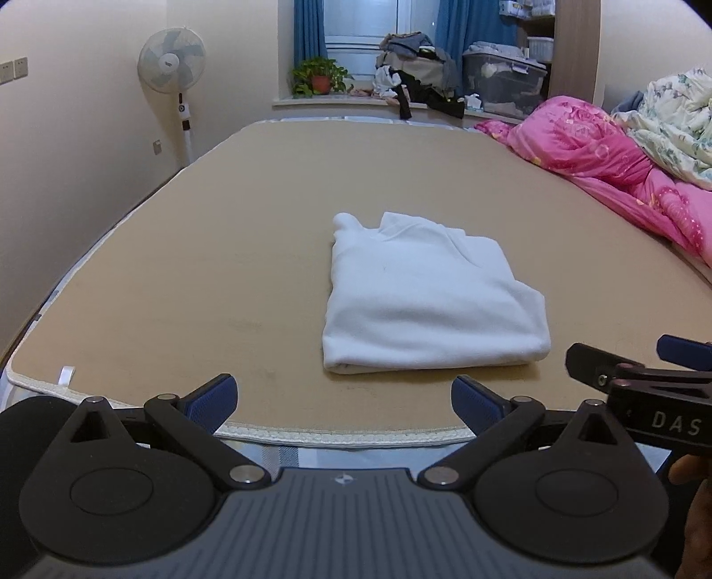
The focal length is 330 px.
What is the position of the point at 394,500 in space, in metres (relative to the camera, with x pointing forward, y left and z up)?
(0.054, -0.008, -0.038)

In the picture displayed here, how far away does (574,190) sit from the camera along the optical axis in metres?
0.920

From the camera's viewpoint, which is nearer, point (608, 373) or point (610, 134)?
point (608, 373)

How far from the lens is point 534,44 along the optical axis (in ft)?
5.926

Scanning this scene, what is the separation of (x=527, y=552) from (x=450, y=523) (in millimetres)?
16

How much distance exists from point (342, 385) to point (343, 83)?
8.239ft

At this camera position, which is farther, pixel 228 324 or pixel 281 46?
pixel 281 46

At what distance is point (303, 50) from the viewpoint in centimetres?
210.9

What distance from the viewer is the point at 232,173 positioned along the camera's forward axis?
0.819 meters

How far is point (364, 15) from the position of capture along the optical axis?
2032 mm

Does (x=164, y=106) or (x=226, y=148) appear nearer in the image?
(x=226, y=148)

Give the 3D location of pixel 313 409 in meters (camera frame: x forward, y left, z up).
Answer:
(0.299, 0.034, -0.106)

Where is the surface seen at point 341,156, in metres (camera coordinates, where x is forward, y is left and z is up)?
(0.938, 0.028, 0.423)

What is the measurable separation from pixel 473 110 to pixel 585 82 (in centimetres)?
99.9

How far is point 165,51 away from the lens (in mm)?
1316

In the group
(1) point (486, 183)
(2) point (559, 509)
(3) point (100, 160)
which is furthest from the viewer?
(3) point (100, 160)

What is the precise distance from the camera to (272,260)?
48.9 cm

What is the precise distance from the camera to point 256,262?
1.590ft

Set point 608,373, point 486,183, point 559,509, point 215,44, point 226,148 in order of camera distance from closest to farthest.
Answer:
point 559,509 < point 608,373 < point 486,183 < point 226,148 < point 215,44

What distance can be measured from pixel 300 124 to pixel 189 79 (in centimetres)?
95.1

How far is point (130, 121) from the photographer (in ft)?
4.795

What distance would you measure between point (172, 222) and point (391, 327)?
0.515m
